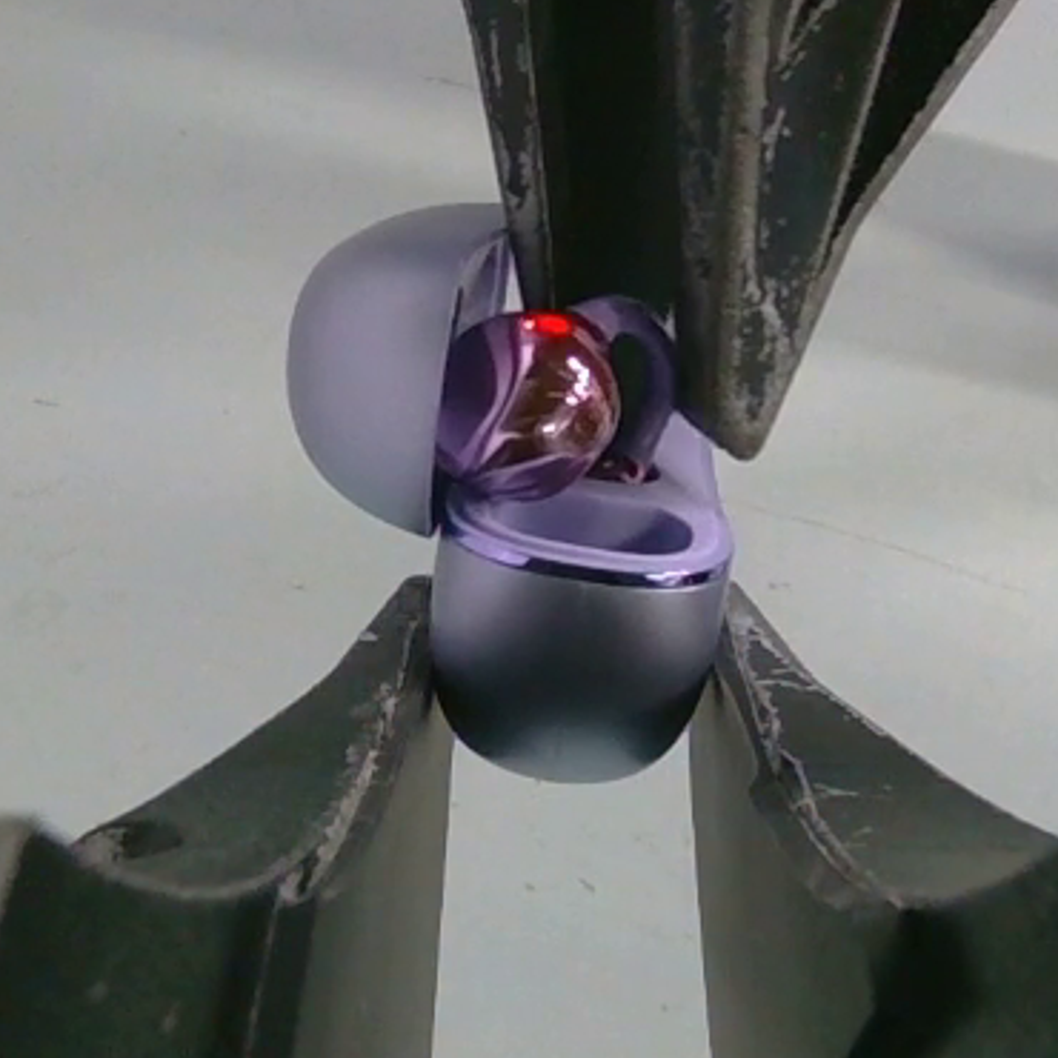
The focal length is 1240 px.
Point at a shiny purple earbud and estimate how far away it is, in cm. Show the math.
Location: (533, 421)
Opposite edges: (554, 313), (554, 493)
Size in the image = 493 - 313 = 180 px
Actual size: about 1.6 cm
Distance = focal length * actual size / size in the image = 1240 * 1.6 / 180 = 11.0 cm
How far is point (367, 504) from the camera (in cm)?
11.1
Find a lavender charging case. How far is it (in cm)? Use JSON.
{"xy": [584, 573], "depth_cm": 10.3}
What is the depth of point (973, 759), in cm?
41.5
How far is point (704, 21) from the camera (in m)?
0.103
